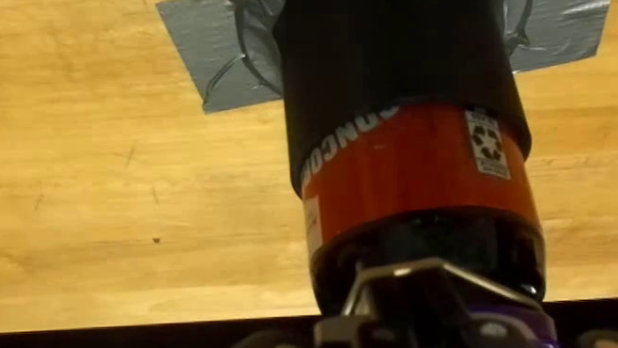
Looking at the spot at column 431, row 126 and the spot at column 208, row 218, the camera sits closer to the spot at column 431, row 126.
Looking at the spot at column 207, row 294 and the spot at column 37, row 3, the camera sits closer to the spot at column 37, row 3.
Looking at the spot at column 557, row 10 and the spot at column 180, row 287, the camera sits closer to the spot at column 557, row 10.
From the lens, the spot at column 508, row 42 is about 291mm away.
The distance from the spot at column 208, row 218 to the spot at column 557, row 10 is 220mm.
